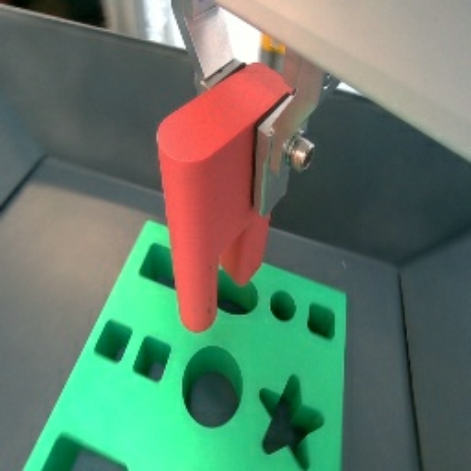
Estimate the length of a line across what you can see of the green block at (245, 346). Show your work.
Physical size ~ 24.0 cm
Edges: (85, 346), (343, 346)
Size in pixels = 343 - 85 = 258 px
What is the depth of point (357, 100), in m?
0.312
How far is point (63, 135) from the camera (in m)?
0.418
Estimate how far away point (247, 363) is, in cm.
26.1
